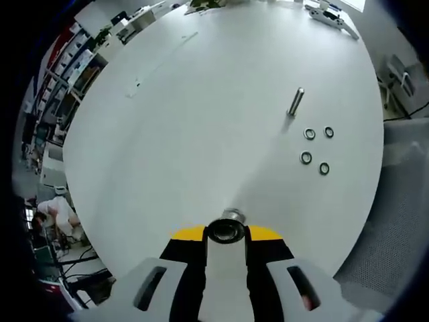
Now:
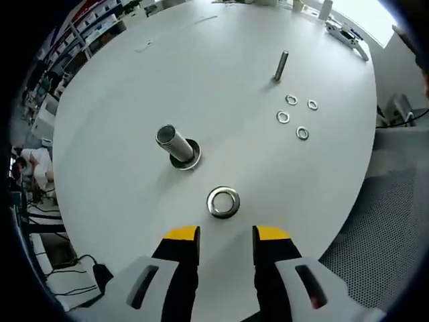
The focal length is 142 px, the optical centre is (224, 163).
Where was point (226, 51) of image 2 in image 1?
[230, 84]
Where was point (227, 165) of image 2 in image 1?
[267, 217]
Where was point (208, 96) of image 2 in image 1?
[232, 152]
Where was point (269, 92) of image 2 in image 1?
[287, 130]
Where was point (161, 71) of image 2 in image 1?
[169, 124]
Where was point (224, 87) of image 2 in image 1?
[244, 137]
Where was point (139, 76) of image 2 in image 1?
[145, 133]
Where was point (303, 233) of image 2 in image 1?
[331, 247]
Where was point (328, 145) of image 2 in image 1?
[346, 169]
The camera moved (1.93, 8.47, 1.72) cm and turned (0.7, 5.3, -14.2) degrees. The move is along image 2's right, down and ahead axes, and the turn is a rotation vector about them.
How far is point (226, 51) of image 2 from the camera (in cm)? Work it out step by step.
Same point in image 1: (230, 84)
Lens distortion: too large to triangulate
Depth ≈ 21.9 cm
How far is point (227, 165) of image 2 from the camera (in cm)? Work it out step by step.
Same point in image 1: (267, 217)
Lens distortion: too large to triangulate
Depth ≈ 16.4 cm
